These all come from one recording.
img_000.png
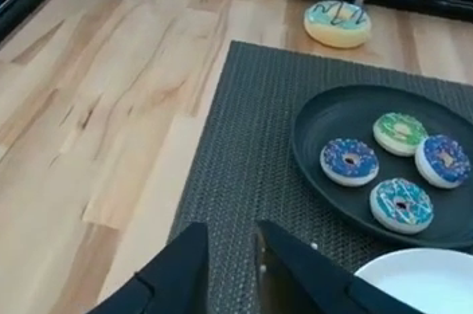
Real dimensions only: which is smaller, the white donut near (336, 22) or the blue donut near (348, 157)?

blue donut

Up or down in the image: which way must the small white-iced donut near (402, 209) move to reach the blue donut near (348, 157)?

up

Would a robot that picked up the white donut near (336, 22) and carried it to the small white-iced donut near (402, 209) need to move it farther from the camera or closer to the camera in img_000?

closer

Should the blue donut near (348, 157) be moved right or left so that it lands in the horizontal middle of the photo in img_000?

left

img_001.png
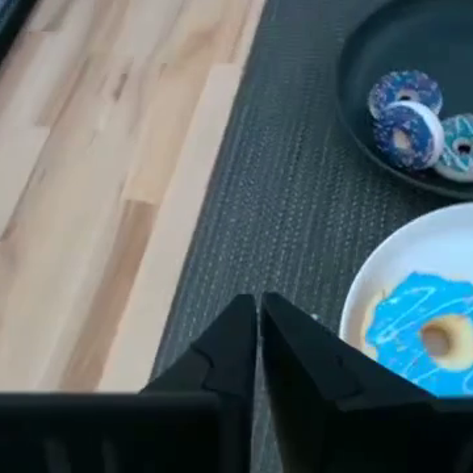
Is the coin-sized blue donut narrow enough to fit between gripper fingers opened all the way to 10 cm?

Yes

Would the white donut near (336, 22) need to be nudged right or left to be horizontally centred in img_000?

left

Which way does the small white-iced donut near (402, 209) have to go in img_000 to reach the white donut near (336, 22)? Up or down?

up

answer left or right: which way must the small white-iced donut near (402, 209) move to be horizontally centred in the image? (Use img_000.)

left

